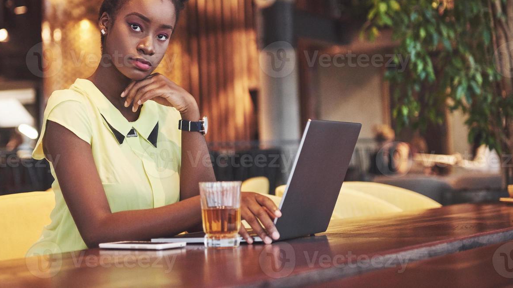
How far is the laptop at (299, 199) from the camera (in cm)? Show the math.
Edge pixels: (195, 244), (357, 123)
Actual size across the view ≈ 32.9 cm
Size in pixels = √((357 − 195)² + (244 − 123)²) = 202 px
Focal length ≈ 1440 px
Distance from the camera = focal length × actual size / size in pixels = 1440 × 32.9 / 202 = 234.5 cm
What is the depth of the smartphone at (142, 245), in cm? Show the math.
Edge pixels: (98, 245), (185, 245)
Actual size across the view ≈ 13.7 cm
Size in pixels = 185 − 98 = 87 px
Distance from the camera = focal length × actual size / size in pixels = 1440 × 13.7 / 87 = 226.8 cm
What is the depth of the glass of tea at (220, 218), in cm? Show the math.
Edge pixels: (220, 181), (220, 247)
Actual size across the view ≈ 10.1 cm
Size in pixels = 247 − 181 = 66 px
Distance from the camera = focal length × actual size / size in pixels = 1440 × 10.1 / 66 = 220.4 cm
